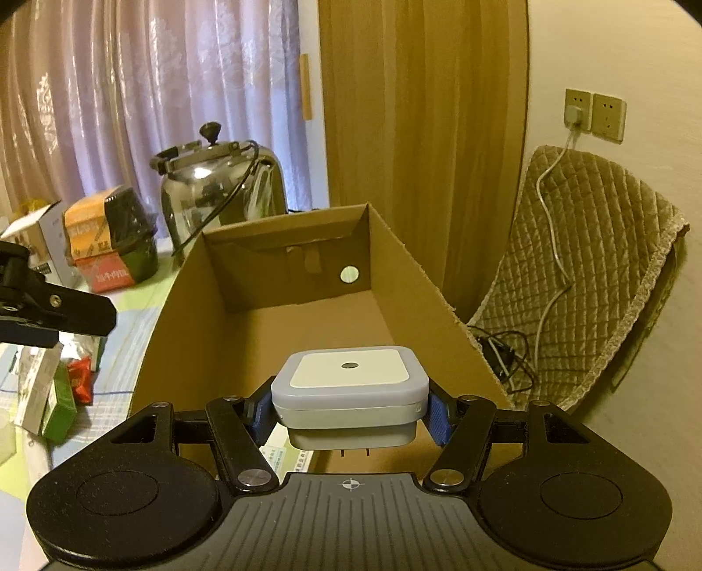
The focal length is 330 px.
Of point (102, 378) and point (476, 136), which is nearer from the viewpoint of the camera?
point (102, 378)

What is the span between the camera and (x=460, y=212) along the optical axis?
2.523ft

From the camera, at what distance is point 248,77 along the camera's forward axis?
1116 millimetres

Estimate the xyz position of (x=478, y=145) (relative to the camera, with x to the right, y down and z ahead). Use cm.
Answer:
(29.7, -37.6, 66.8)

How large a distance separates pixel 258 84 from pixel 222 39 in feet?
0.964

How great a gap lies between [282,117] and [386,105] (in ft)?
2.815

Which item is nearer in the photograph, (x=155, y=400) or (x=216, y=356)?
(x=155, y=400)

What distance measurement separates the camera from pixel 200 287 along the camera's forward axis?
331mm

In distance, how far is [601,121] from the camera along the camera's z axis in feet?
1.366

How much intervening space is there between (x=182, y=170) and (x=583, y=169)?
2.289ft

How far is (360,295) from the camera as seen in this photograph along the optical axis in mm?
450

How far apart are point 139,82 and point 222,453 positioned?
5.422 feet

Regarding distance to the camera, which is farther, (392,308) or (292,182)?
(292,182)

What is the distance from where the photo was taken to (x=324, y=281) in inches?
17.06

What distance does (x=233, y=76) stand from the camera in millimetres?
1097

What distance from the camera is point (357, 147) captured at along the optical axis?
2.090 ft

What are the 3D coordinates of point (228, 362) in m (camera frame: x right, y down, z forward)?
(-0.142, 0.066, 0.359)

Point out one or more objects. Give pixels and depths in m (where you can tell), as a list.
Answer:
- open brown cardboard box (386, 259)
- white square night-light plug (351, 390): 0.102 m
- quilted chair (583, 281): 0.500 m
- green carton (59, 408)
